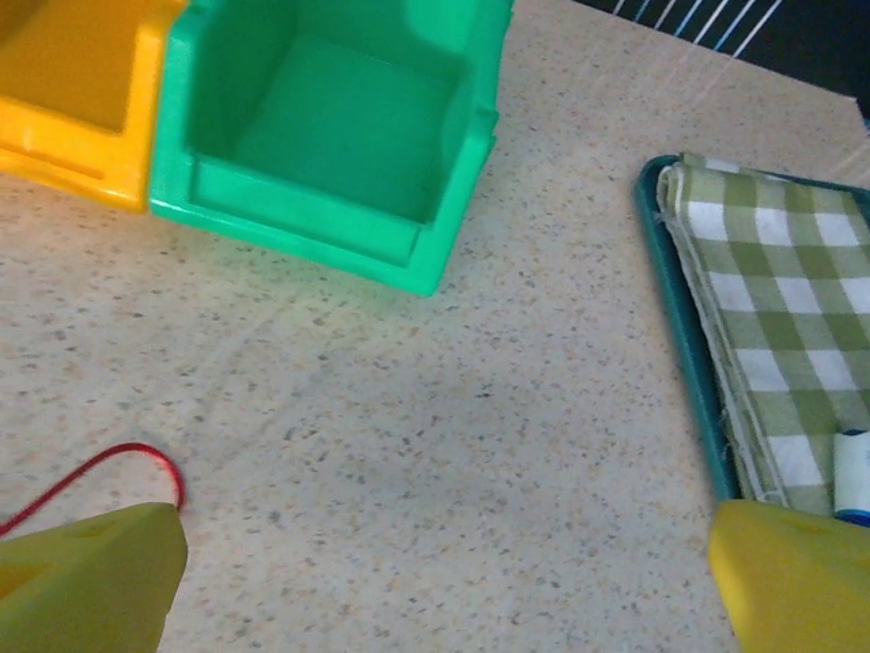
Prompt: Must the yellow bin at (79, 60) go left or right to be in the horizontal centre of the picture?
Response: right

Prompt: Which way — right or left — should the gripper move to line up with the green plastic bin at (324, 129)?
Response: left

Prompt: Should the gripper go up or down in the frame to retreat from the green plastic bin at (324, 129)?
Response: down

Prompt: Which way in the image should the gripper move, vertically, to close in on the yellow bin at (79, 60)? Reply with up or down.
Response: up

